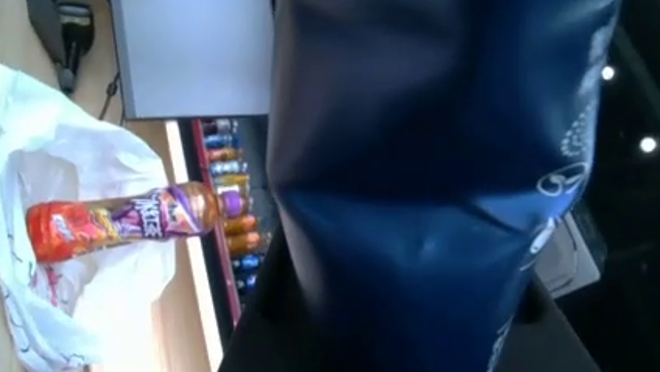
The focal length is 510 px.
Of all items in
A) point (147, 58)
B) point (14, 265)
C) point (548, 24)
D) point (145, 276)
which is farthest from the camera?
point (147, 58)

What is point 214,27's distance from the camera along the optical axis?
89.7cm

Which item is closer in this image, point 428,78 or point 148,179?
point 428,78

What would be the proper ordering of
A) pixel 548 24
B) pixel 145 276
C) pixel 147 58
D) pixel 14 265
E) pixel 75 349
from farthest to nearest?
pixel 147 58, pixel 145 276, pixel 75 349, pixel 14 265, pixel 548 24

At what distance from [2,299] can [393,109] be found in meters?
0.41

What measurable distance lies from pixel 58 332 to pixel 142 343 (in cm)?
36.4

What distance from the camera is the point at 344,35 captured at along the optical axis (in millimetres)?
49

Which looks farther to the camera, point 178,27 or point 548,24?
point 178,27

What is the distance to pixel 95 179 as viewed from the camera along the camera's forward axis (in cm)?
64.2

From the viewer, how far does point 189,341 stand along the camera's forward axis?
0.78 m

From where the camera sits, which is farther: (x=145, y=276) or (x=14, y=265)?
(x=145, y=276)

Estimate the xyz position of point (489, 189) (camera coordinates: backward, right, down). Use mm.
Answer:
(-54, 17, 0)

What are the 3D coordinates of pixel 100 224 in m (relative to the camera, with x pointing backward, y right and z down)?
(-0.535, -0.235, 0.040)

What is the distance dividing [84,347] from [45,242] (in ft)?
0.39

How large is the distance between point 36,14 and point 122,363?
51.6 centimetres

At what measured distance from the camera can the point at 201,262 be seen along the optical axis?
75.2 centimetres

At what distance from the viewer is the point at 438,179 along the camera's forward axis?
0.05 meters

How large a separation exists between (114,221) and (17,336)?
17.3 cm

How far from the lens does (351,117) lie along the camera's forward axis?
5.2cm

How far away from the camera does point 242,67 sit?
0.90 meters

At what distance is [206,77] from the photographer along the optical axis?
88.0 centimetres

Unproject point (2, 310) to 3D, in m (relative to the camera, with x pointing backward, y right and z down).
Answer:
(-0.369, -0.232, 0.088)

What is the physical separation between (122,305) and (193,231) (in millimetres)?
120
